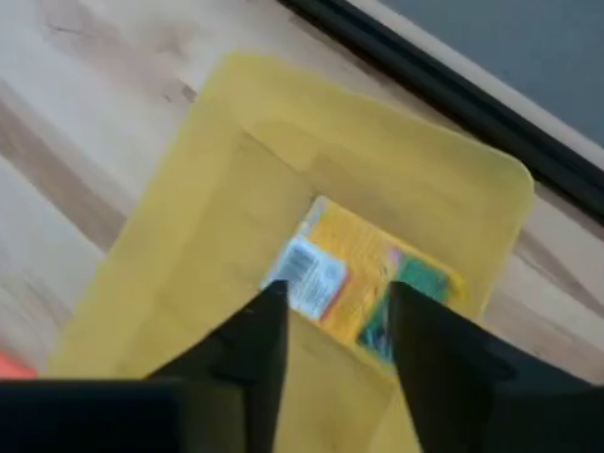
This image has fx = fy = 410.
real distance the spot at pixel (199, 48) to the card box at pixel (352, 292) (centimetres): 22
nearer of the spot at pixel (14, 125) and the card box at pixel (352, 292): card box at pixel (352, 292)
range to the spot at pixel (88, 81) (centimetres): 31
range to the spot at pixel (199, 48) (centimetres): 31
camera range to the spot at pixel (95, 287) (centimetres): 28
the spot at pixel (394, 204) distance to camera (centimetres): 27
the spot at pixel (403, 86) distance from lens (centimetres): 29
